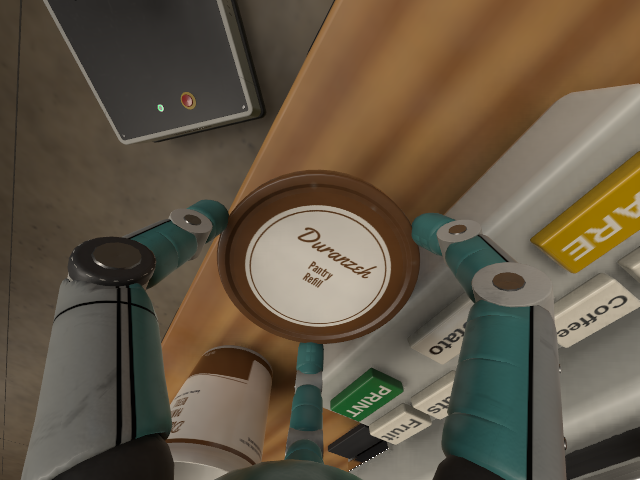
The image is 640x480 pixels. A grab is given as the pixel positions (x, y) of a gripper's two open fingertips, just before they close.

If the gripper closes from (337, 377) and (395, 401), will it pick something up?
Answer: Yes

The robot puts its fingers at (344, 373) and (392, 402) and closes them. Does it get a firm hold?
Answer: Yes

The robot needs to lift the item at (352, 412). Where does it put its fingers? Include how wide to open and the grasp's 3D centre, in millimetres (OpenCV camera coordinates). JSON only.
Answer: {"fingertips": [[338, 380], [389, 403]], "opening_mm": 56, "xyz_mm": [39, 133, 198]}

